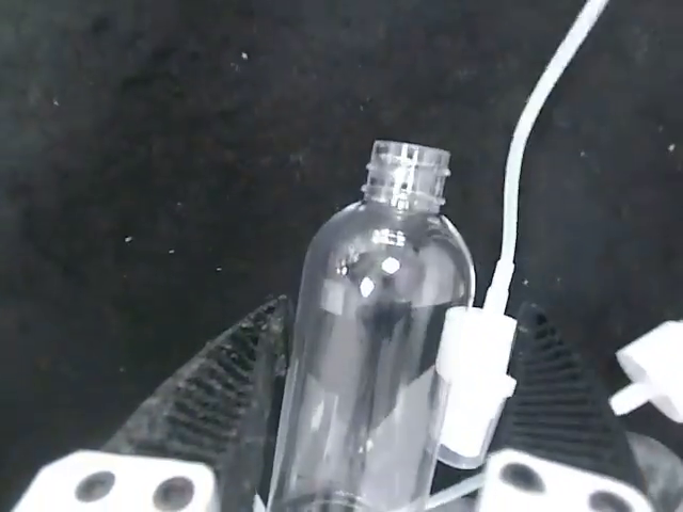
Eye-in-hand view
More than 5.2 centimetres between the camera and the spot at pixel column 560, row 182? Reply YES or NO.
YES.
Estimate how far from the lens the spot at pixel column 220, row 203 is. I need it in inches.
5.3 inches.
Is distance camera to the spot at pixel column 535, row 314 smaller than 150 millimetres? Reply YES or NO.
YES.
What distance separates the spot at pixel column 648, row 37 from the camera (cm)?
12.0 centimetres.
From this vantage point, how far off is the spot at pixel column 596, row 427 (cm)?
8.6 centimetres.
